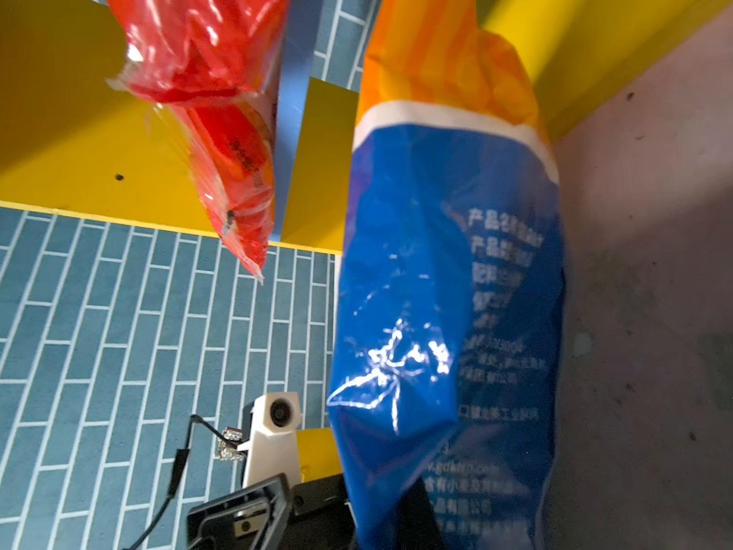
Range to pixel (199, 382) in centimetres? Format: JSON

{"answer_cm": 62.4}

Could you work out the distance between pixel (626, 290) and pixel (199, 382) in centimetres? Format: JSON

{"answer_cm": 68.9}

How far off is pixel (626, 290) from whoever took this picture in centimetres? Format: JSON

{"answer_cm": 12.2}

